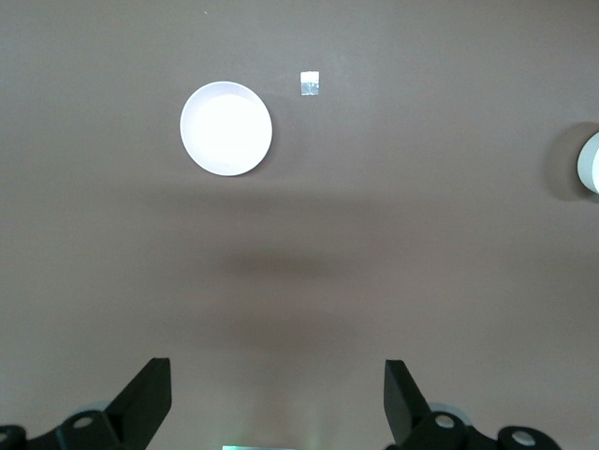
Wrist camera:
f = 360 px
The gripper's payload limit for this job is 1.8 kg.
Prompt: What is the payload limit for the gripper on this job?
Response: 1.8 kg

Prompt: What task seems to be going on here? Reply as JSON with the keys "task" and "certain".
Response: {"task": "possibly moving toward a round white object to pick it up", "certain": false}

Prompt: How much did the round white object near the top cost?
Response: I can't tell its price from a photo.

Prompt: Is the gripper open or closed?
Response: It is open

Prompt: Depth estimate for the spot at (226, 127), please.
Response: Around 51.4 cm.

